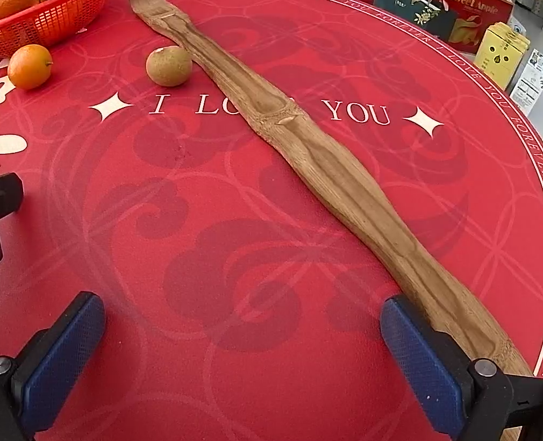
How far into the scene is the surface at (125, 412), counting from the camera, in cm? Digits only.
9.0
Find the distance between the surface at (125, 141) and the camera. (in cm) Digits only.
15.7
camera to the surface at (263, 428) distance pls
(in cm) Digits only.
9.3
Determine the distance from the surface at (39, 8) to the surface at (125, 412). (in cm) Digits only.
27.2
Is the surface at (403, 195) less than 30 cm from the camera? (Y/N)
Y
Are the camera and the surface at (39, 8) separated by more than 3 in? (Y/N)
Y
